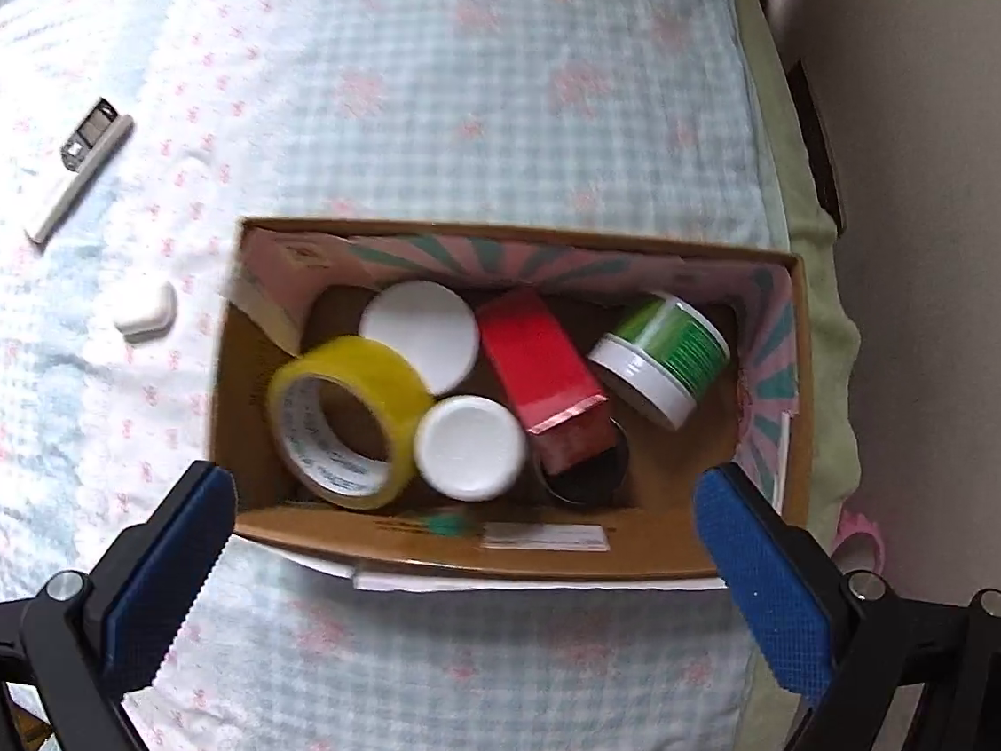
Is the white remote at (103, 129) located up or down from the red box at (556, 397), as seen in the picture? up
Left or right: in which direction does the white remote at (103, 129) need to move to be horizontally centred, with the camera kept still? right
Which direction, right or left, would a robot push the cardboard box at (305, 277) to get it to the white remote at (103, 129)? left
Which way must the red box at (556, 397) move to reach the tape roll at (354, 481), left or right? left
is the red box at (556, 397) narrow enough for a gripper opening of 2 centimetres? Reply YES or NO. NO
